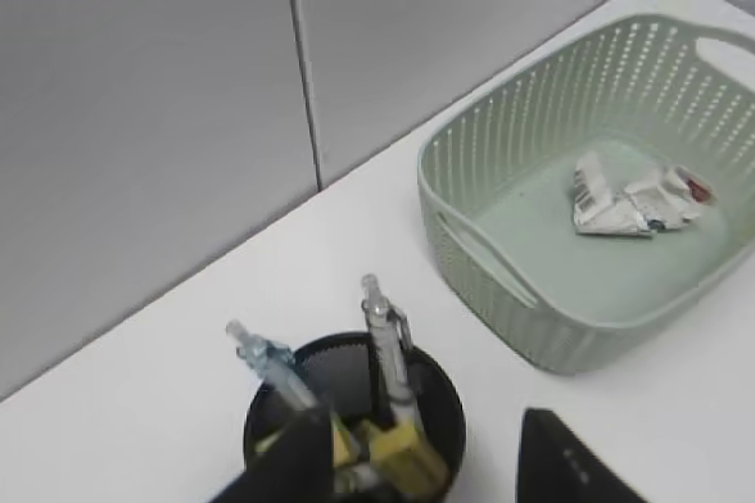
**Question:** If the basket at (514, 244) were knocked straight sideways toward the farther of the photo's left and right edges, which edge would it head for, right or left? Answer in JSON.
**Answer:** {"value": "left"}

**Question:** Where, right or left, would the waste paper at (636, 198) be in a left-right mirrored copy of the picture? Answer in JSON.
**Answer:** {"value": "left"}

